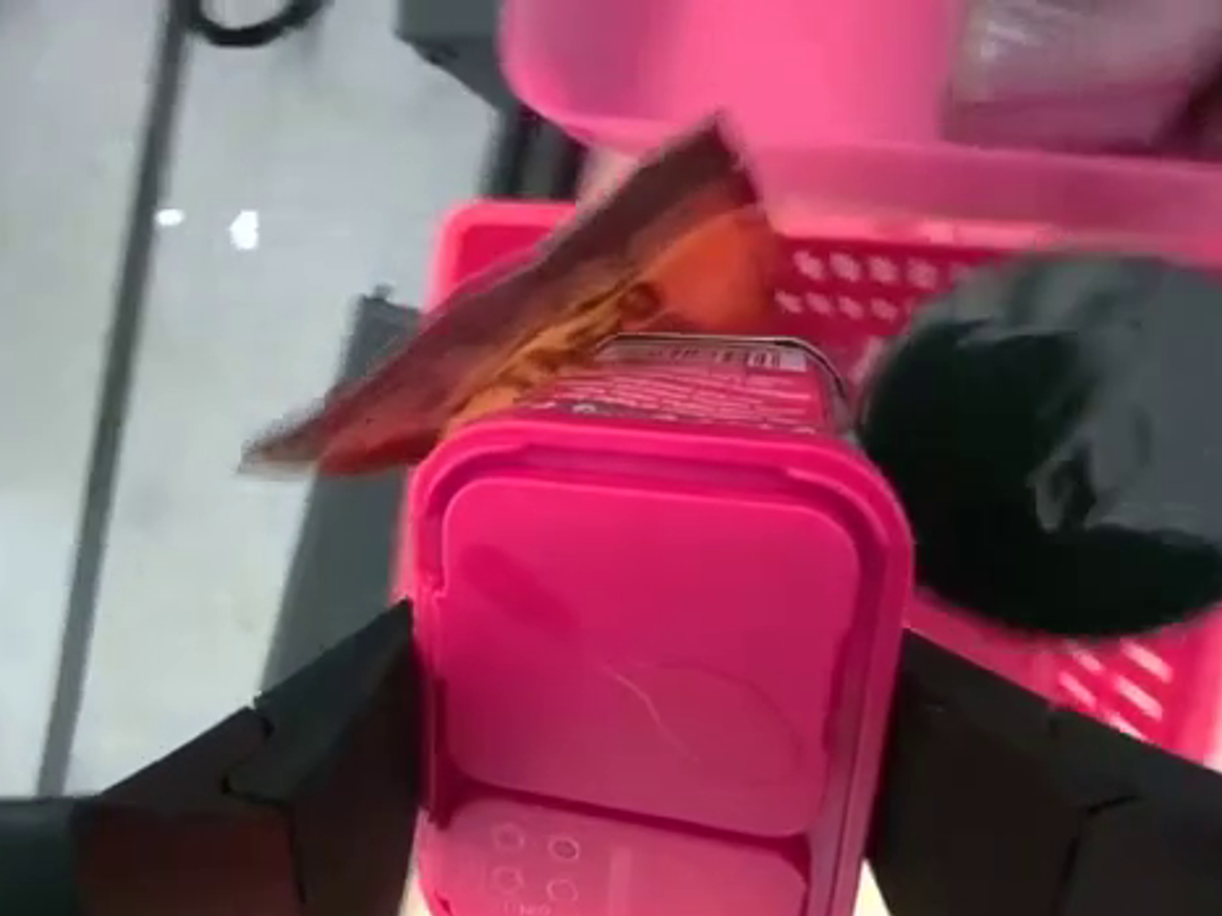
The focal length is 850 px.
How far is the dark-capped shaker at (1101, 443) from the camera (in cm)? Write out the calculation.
Physical size: about 4.1 cm
Edges: (1021, 261), (1181, 622)
Size in pixels = sqrt((1181 - 1021)^2 + (622 - 261)^2) = 395 px
Distance from the camera = focal length * physical size / size in pixels = 850 * 4.1 / 395 = 8.8 cm
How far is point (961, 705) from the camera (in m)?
0.074
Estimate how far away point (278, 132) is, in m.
1.312
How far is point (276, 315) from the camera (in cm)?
133.2
